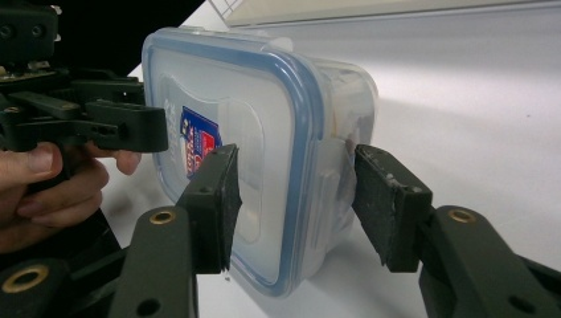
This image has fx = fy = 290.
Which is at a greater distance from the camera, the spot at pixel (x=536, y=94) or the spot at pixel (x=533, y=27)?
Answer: The spot at pixel (x=533, y=27)
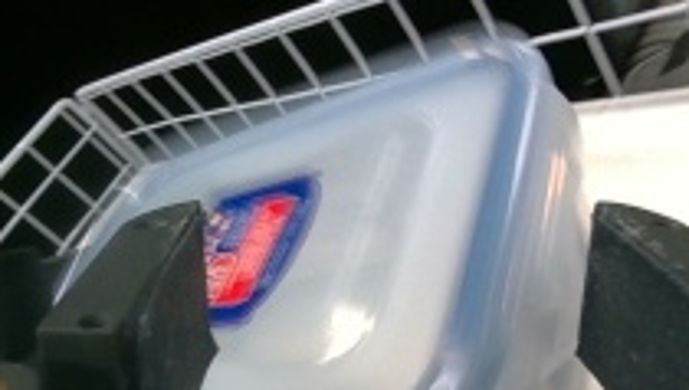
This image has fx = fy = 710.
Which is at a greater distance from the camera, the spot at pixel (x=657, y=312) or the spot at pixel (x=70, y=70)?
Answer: The spot at pixel (x=70, y=70)
